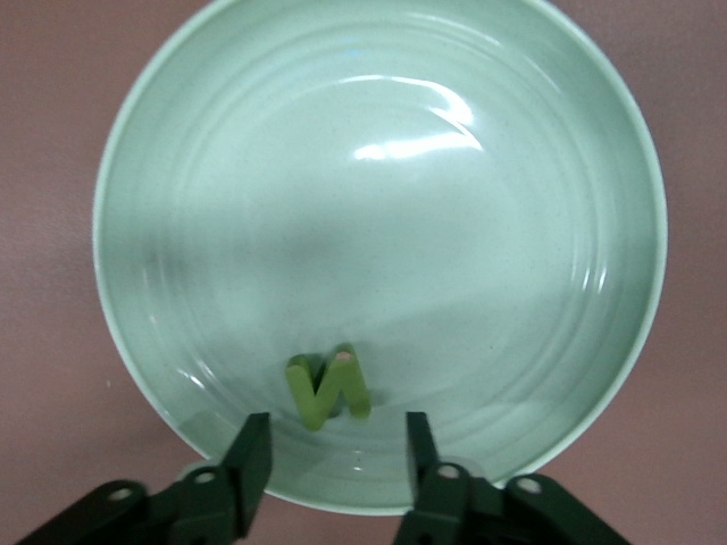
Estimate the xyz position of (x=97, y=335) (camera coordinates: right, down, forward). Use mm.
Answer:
(-118, 27, 191)

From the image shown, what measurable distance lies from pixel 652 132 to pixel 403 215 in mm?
98

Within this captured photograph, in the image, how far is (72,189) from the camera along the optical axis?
0.18 m

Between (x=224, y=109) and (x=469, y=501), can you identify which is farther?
(x=224, y=109)

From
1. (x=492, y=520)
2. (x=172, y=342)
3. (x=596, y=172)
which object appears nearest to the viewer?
(x=492, y=520)

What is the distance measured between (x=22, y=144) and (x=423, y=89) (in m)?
0.16

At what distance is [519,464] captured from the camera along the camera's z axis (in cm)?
17.3

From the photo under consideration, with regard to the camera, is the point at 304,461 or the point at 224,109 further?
the point at 304,461

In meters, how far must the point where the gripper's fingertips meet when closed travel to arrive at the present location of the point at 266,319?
0.05

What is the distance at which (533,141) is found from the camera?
0.16 meters

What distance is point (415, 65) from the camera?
15.7cm

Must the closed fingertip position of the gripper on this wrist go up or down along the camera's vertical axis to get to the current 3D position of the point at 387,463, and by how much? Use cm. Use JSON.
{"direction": "down", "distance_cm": 2.2}

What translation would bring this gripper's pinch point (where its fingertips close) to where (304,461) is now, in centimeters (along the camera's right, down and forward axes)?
(-1.5, 2.1, 2.4)

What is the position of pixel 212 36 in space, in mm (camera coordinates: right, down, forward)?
(-51, -79, 144)

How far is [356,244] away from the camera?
0.572 feet

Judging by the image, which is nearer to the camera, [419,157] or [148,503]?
[148,503]

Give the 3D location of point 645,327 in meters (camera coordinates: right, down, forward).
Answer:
(0.096, 0.018, 0.150)

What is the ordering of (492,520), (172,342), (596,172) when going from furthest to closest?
1. (172,342)
2. (596,172)
3. (492,520)

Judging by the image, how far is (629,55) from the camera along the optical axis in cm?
15.7

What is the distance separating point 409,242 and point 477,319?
42 mm

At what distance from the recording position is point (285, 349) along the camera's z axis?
18.5 centimetres

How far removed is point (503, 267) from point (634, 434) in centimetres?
9.8

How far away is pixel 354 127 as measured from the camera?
0.539 feet

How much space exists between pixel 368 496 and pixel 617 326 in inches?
4.71

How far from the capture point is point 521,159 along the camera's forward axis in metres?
0.16

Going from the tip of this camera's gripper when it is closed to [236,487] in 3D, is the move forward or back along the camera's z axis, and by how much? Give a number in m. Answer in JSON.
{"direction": "back", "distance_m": 0.044}

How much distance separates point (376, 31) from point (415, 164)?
0.05 m
